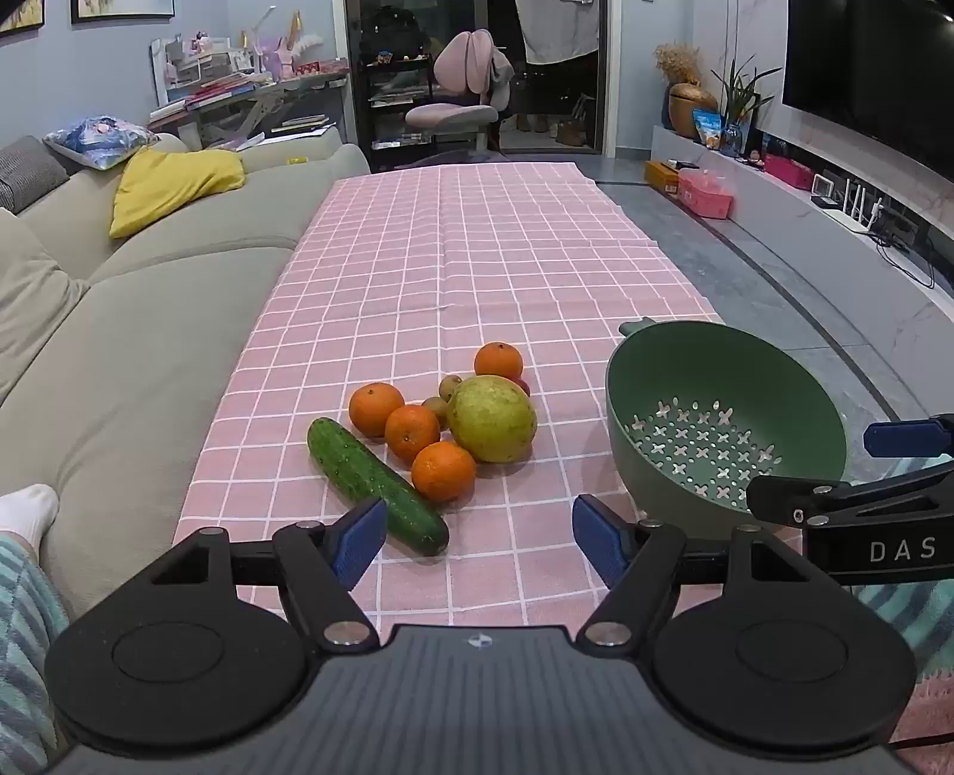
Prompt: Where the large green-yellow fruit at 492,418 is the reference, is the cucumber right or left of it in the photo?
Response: Left.

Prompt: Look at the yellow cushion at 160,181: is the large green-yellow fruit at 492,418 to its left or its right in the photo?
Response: Right.

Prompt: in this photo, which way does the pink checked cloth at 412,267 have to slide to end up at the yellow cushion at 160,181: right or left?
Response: Left.

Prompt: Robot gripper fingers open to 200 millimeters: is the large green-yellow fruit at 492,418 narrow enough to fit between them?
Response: Yes.

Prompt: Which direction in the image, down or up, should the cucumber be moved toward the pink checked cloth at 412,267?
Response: Up.

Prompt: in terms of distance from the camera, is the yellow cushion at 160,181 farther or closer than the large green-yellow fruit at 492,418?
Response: Farther.

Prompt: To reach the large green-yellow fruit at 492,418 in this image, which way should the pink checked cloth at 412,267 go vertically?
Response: Down.

